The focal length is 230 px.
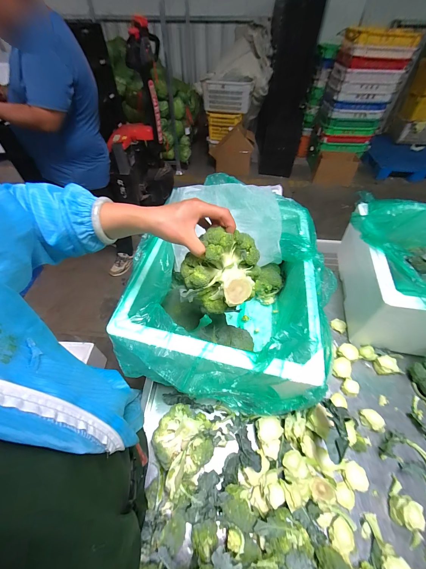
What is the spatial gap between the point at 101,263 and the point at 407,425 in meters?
2.104

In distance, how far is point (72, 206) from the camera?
1.064 feet

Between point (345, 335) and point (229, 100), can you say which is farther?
point (229, 100)

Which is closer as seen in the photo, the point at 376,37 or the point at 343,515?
the point at 343,515

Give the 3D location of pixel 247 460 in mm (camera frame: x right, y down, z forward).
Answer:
(73, 368, 483)

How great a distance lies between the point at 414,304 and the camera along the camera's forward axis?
51.6 cm

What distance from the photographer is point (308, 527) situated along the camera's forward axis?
0.441 meters

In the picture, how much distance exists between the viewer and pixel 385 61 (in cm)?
186.6

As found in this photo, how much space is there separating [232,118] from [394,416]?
2.723 m

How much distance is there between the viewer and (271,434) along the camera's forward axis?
20.30 inches

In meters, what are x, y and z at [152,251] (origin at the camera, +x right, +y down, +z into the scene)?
(-0.146, -0.079, 0.557)

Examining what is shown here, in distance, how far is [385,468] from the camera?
0.515 metres

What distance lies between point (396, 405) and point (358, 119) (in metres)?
2.556

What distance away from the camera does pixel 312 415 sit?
530mm

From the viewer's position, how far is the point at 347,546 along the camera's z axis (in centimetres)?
43.7

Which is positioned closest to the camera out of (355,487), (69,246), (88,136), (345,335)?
(69,246)

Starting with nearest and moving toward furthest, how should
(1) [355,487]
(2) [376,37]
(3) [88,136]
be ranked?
(1) [355,487]
(3) [88,136]
(2) [376,37]

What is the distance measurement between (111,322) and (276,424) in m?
0.432

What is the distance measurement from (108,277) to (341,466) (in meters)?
1.728

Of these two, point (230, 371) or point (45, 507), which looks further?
point (230, 371)

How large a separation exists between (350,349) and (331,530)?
0.397 metres

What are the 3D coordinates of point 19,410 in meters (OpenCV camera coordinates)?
(-0.139, 0.090, 0.165)

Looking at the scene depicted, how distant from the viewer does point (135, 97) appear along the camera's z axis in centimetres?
201.1
